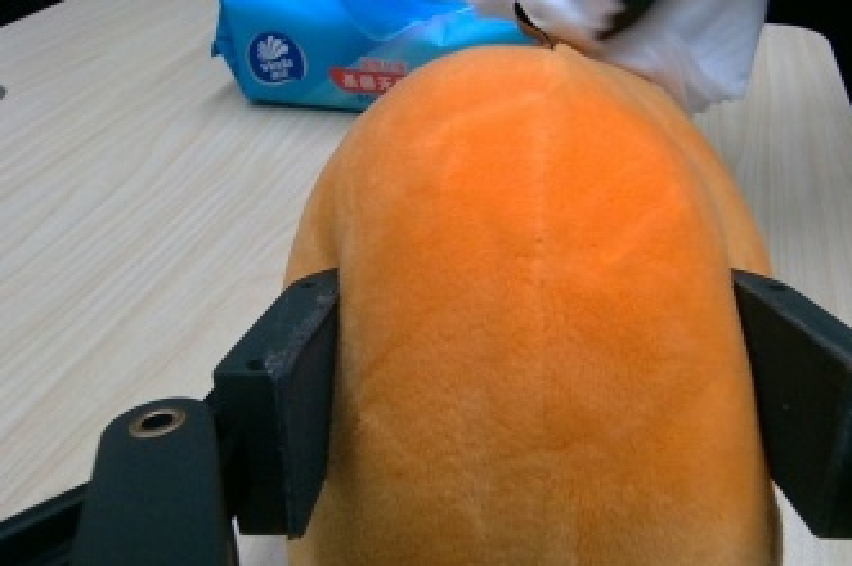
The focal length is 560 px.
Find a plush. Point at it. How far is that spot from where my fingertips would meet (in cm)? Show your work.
Where the fingertips would meet: pixel (531, 305), depth ≈ 11.4 cm
Plush: pixel (526, 219), depth ≈ 7.4 cm
Ahead = object depth − fingertip depth = 7.4 − 11.4 = -4.0 cm
Right of the fingertips ≈ -0.4 cm
Down from the fingertips ≈ -1.4 cm
Distance = √(ahead² + right² + down²) = √((-4.0)² + (-0.4)² + (-1.4)²) = 4.3 cm
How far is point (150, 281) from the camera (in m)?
0.226
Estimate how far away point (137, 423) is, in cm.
6.3
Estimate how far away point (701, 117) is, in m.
0.309
